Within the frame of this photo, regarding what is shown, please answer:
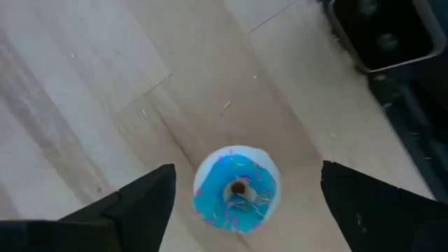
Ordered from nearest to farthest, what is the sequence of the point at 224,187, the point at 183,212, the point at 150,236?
the point at 150,236
the point at 224,187
the point at 183,212

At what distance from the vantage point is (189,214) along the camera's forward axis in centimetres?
14.6

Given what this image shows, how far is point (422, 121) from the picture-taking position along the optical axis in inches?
5.36

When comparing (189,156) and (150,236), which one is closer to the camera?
(150,236)

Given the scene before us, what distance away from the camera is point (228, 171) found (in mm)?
125

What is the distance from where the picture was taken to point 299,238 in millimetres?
146

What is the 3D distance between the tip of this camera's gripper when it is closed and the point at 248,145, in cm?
3.3

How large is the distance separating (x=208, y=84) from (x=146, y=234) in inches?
3.55

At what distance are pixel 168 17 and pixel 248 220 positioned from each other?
0.419 ft

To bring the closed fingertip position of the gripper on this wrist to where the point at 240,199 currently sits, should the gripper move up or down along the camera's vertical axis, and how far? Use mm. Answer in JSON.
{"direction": "down", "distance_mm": 22}

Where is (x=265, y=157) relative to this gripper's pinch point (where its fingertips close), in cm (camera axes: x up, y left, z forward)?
(0.2, -1.4, 2.7)

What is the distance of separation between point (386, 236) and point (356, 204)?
1.4 cm

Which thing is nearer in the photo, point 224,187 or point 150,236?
point 150,236

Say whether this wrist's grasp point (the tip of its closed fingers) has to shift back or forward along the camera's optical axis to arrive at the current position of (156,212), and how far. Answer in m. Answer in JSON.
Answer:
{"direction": "back", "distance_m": 0.026}

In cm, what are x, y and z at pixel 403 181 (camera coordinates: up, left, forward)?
(-3.4, -11.2, 14.2)

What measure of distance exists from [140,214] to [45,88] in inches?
4.83

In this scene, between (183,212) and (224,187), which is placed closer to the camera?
(224,187)

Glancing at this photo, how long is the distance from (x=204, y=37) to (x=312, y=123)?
0.084 m

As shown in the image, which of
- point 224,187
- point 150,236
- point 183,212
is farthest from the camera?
point 183,212

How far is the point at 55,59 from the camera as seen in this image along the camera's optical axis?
13.9 centimetres

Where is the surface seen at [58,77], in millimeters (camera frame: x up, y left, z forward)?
(32, 105, 140)

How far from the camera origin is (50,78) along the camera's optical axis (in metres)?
0.140

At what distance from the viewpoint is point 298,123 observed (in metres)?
0.139

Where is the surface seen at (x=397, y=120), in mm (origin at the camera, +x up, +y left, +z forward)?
(5, -106, 138)

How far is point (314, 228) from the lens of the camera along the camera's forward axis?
14.6 cm

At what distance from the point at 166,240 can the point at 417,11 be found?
7.00 inches

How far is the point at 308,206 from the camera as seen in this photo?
0.144m
